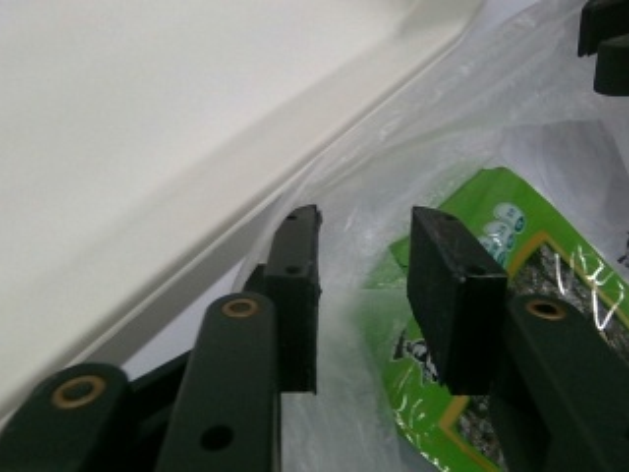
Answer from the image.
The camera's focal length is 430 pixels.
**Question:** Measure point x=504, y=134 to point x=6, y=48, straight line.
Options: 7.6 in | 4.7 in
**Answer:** 7.6 in

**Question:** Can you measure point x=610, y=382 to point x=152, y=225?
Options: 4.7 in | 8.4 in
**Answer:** 4.7 in

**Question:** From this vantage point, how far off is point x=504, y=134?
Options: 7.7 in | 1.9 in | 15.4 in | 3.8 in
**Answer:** 7.7 in

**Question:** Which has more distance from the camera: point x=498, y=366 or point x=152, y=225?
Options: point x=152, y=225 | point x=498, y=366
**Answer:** point x=152, y=225

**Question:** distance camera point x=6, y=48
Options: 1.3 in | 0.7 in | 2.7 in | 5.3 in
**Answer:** 5.3 in

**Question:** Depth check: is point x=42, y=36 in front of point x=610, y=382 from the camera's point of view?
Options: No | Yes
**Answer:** No

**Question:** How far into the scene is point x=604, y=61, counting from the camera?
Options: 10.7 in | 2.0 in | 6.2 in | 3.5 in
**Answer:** 6.2 in

